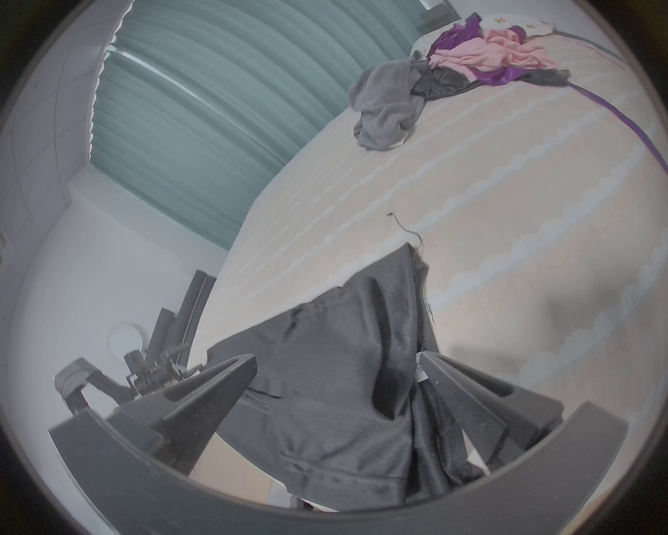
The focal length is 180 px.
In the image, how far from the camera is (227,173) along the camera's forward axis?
1.480 m

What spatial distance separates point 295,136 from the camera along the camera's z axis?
125.2cm

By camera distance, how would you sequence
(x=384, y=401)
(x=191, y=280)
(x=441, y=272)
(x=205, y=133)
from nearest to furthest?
(x=384, y=401), (x=441, y=272), (x=205, y=133), (x=191, y=280)

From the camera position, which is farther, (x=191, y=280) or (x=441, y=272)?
(x=191, y=280)

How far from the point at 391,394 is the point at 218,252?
9.275 ft

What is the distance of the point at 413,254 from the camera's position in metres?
0.158

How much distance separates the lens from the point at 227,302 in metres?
0.543

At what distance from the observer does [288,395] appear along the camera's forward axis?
0.186m

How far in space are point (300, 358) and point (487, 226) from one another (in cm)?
23.8

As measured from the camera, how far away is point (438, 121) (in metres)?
0.223

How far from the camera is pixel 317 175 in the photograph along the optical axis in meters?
0.480

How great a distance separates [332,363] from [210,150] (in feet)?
6.434

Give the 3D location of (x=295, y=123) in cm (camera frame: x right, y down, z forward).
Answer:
(-30.0, -113.4, 116.7)

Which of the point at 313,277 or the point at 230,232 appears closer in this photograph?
the point at 313,277

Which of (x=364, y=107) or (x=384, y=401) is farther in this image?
(x=364, y=107)

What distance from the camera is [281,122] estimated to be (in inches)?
45.74

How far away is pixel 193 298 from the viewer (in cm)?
188.2

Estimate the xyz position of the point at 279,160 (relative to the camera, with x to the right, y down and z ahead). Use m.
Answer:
(-0.476, -0.944, 1.418)

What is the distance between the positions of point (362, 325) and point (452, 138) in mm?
270

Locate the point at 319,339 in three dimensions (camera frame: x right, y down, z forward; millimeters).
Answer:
(-15, 81, 195)

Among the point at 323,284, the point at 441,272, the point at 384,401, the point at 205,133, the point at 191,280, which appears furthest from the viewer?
the point at 191,280

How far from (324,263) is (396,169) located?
178 millimetres

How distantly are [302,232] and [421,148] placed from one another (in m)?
0.260
